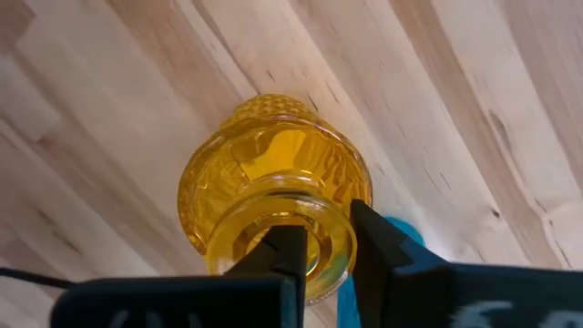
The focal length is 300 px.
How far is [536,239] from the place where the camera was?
7.86 inches

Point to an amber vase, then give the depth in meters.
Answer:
(273, 197), 0.083 meters

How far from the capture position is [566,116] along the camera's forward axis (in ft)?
0.546

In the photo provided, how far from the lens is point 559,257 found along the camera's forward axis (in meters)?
0.202

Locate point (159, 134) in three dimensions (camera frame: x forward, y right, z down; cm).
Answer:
(20.7, -9.7, -2.1)

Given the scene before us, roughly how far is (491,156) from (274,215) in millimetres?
160

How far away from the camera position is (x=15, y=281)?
0.297 meters

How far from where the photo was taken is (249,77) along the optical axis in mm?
183

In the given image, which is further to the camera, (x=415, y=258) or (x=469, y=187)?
(x=469, y=187)

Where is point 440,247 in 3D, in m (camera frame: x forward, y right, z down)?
(0.212, 0.103, 0.060)

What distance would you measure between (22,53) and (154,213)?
14.0cm

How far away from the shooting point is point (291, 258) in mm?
65

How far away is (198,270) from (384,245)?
0.225 meters

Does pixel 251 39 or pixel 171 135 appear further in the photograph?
pixel 171 135

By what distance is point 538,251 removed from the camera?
0.203m

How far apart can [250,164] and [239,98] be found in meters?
0.098

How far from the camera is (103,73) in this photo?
195 mm

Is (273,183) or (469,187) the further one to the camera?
(469,187)
